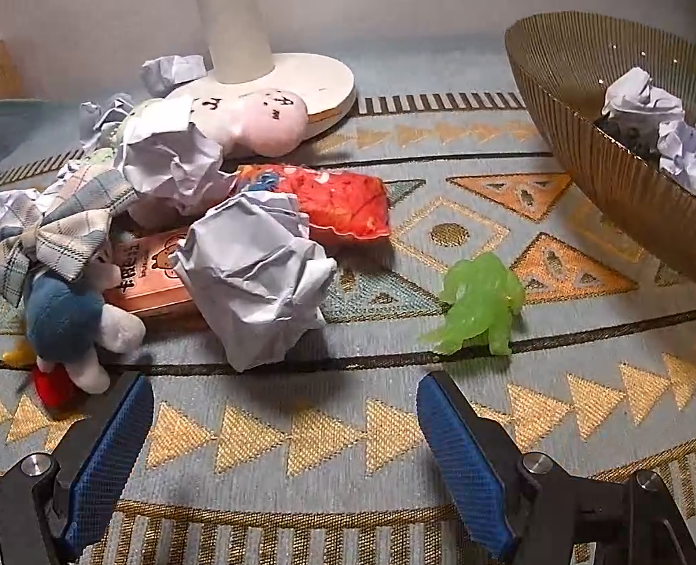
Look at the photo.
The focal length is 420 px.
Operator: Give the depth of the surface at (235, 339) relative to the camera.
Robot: 141 mm
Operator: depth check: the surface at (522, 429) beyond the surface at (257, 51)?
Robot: No
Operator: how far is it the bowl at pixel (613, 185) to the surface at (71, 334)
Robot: 216 mm
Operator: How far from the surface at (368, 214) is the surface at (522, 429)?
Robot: 115 mm
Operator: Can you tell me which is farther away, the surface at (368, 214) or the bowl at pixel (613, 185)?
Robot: The surface at (368, 214)
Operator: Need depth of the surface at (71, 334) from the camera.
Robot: 132 mm
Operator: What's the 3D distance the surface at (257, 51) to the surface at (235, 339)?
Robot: 259 mm
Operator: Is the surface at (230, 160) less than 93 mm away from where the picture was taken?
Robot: No
